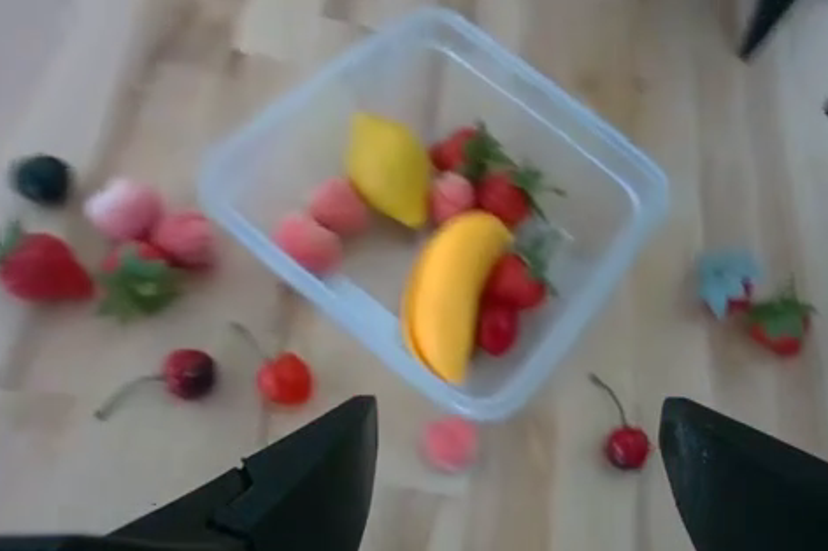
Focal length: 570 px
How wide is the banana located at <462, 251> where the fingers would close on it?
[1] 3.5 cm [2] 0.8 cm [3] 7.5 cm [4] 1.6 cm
[1] 3.5 cm
